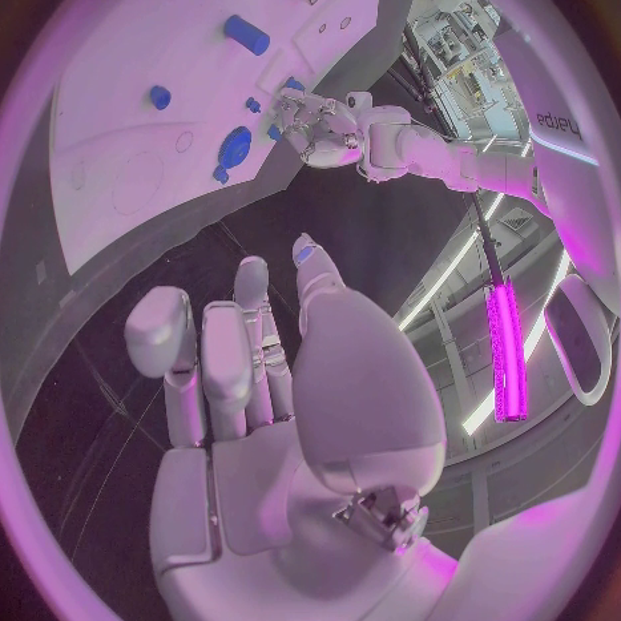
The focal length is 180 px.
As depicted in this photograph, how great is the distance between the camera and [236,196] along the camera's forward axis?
0.385m

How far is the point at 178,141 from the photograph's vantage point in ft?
0.413

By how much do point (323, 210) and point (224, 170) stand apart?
859mm

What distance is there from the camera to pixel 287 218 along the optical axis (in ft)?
3.228

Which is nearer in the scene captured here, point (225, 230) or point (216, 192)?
point (216, 192)

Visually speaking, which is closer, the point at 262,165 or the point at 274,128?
the point at 274,128

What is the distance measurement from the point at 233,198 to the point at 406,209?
1.126 meters

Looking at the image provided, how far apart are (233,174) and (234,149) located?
0.095 m

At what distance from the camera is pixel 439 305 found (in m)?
2.246

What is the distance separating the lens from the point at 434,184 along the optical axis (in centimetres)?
99.5

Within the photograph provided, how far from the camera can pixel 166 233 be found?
233 mm

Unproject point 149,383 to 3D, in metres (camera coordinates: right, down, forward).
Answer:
(-0.615, 0.224, 0.496)

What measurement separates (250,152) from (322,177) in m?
0.773

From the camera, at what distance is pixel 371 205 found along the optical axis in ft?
3.361

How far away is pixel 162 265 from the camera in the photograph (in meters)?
0.521

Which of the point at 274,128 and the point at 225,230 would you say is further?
the point at 225,230

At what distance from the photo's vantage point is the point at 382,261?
1178mm

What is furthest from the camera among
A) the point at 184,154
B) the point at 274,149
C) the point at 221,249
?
the point at 221,249

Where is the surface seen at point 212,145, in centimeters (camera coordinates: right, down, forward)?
(-12.9, -17.7, 17.9)

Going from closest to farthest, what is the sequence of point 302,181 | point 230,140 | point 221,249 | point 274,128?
point 230,140 < point 274,128 < point 221,249 < point 302,181

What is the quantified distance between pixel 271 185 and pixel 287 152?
143 millimetres

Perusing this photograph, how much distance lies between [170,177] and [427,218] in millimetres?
1447

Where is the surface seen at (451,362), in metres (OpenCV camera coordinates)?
(1.841, 0.533, 1.888)
